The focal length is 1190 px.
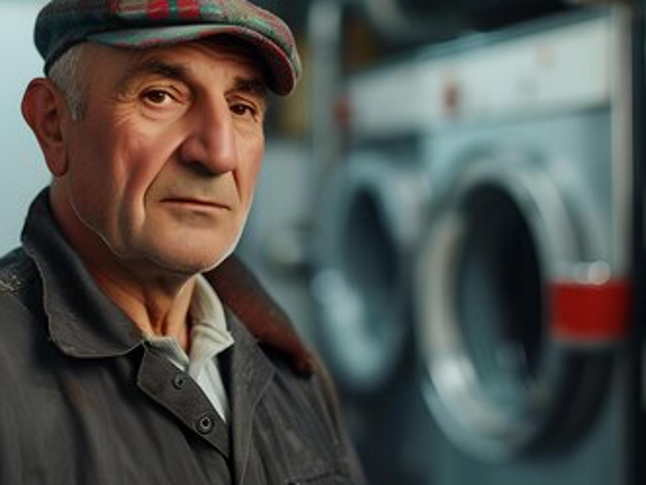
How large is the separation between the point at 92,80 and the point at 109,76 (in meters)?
0.02

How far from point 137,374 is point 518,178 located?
1.33m

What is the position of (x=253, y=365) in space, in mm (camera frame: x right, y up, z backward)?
(-69, -122, -1191)

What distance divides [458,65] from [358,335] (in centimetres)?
93

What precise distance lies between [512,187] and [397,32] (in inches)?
34.8

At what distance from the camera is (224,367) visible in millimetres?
1182

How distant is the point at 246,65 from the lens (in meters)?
1.07

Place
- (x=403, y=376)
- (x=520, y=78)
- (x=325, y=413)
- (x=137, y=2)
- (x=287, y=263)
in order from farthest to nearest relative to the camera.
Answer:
(x=287, y=263) → (x=403, y=376) → (x=520, y=78) → (x=325, y=413) → (x=137, y=2)

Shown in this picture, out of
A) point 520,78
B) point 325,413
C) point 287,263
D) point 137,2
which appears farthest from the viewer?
point 287,263

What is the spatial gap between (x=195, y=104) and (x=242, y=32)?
8cm

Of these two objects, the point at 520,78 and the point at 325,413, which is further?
the point at 520,78

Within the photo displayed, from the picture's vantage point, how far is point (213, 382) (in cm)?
117

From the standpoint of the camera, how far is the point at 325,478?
3.94 ft

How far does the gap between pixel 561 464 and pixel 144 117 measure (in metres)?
1.43

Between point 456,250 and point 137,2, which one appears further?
point 456,250

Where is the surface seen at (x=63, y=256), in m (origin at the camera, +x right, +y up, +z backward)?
(-0.23, -0.01, -1.08)

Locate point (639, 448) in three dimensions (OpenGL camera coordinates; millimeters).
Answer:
(553, -361, -2064)

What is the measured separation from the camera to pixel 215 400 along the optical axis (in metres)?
1.15

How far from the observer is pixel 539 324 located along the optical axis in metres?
2.51

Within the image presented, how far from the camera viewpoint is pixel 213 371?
46.5 inches

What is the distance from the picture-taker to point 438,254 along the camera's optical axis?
2.65 metres

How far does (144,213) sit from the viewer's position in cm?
103

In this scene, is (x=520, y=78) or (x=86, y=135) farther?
(x=520, y=78)
